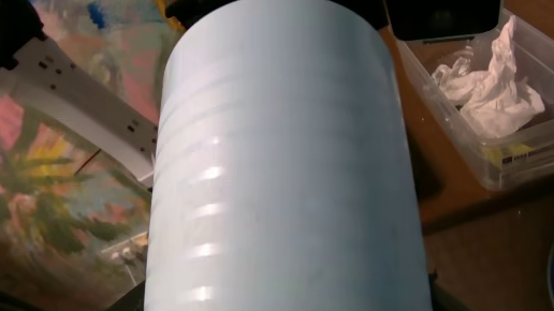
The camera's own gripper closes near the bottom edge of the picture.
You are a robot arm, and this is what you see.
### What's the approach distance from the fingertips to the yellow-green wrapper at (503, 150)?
260 millimeters.

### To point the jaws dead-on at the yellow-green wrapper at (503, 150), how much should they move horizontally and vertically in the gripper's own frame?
Right: 231 millimeters, down: 55 millimeters.

